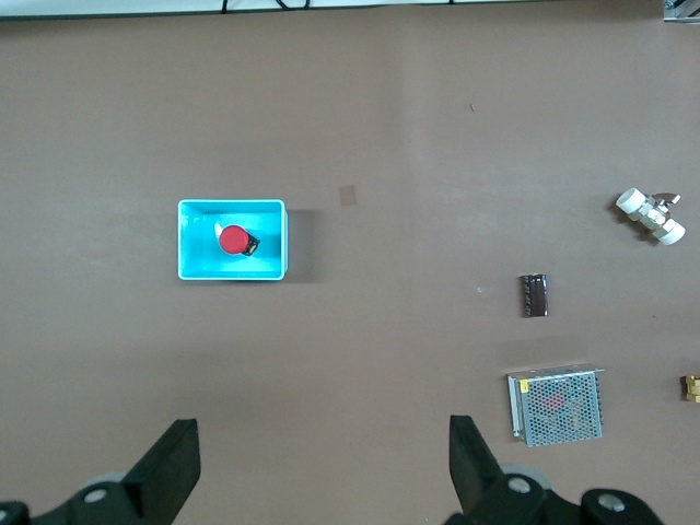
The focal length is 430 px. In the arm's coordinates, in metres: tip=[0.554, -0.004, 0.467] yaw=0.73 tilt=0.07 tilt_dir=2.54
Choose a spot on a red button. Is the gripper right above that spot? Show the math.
Red button: at (234, 240)
Going straight down, the gripper lands at: (352, 302)
Gap right in the picture ≈ -0.152 m
Gap up in the picture ≈ 0.094 m
Picture right, in the arm's axes = (cos(yaw), sin(yaw)) = (cos(0.73), sin(0.73)) = (0.745, 0.667)
Picture up, in the arm's axes = (-sin(yaw), cos(yaw)) = (-0.667, 0.745)
Move = gap right × picture right + gap up × picture up = -0.152 × (0.745, 0.667) + 0.094 × (-0.667, 0.745) = (-0.176, -0.031) m
Target = tip + move = (0.554, -0.004) + (-0.176, -0.031) = (0.378, -0.035) m
Distance to move = √((-0.176)² + (-0.031)²) = 0.179 m
Lined up (within 0.02 m)? 0.179 ≥ 0.02, so no
